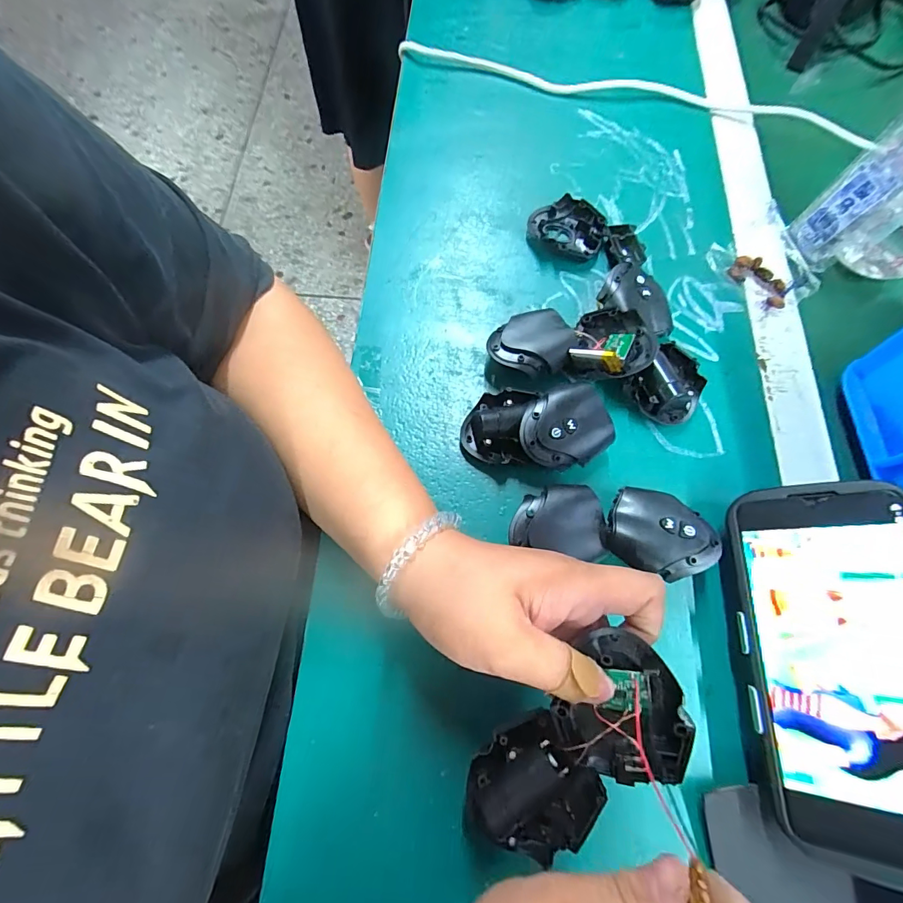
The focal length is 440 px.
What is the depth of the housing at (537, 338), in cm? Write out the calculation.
Endpoints: (486, 344), (577, 343)
Real span ≈ 6.5 cm
Span in the image = √((577 − 486)² + (344 − 343)²) = 91 px
Distance = focal length × real span ÷ span in the image = 440 × 6.5 ÷ 91 = 31.4 cm
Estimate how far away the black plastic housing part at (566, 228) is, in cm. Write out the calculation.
Endpoints: (526, 227), (607, 227)
Real span ≈ 6.6 cm
Span in the image = 607 − 526 = 81 px
Distance = focal length × real span ÷ span in the image = 440 × 6.6 ÷ 81 = 35.9 cm
